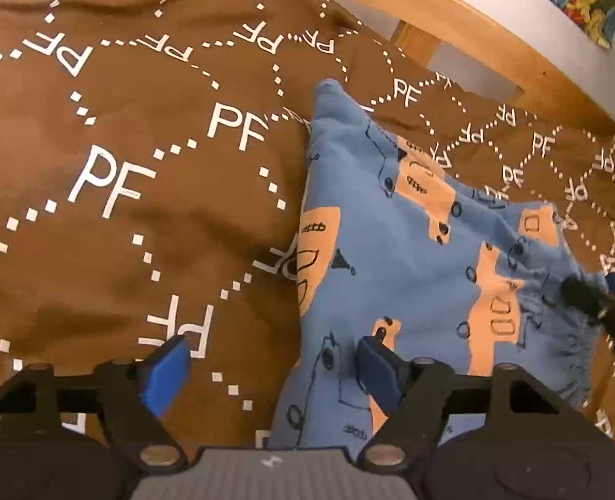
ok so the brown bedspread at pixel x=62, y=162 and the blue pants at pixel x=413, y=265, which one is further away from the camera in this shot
The blue pants is more distant.
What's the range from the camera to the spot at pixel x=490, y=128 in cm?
It's 38.6 centimeters away.
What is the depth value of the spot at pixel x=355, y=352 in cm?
Close to 15.8 centimeters.
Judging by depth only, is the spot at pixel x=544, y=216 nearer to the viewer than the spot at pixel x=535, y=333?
no
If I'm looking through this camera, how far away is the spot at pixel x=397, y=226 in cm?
It's 20.2 centimeters away.
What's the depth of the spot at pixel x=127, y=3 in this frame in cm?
Roughly 16.8 centimeters from the viewpoint.
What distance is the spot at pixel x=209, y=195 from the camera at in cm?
Its depth is about 17.4 centimeters.
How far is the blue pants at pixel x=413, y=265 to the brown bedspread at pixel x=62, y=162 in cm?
~17.2 centimeters
